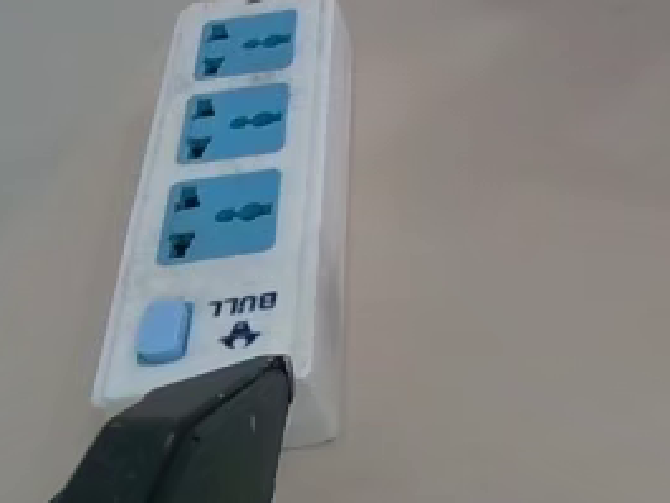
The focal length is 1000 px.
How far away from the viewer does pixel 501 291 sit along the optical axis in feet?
0.907

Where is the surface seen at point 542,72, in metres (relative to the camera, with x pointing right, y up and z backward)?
(0.070, 0.061, -0.335)

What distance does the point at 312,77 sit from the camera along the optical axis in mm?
306

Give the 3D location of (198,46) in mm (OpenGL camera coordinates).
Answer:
(-41, 64, -329)

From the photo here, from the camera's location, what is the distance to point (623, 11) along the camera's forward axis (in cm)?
34.8

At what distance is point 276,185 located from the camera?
278mm

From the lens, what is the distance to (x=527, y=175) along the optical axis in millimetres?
305

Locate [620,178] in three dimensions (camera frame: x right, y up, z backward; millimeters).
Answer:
(87, 23, -296)

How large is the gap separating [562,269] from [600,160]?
0.045 meters

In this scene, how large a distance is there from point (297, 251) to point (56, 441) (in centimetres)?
8.2

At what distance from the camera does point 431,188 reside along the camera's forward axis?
1.015 ft

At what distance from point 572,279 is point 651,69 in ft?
0.308

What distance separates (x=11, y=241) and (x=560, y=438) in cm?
18.5

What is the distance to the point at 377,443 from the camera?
0.253m

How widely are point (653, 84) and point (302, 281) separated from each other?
144 mm

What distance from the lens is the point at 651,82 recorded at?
12.64 inches

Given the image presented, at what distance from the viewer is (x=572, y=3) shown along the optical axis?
0.356 metres

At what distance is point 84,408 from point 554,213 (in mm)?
142
